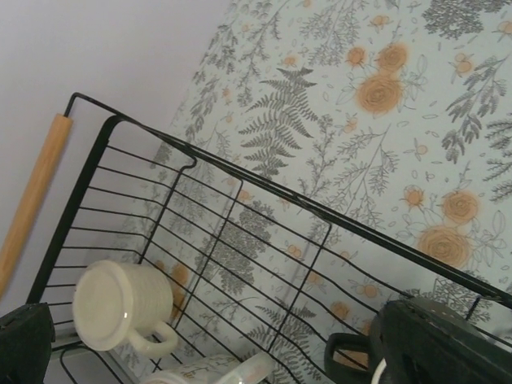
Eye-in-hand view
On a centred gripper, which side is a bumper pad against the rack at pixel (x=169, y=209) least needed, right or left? right
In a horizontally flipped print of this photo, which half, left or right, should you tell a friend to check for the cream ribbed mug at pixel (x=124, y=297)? right
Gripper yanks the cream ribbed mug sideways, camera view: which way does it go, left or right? right
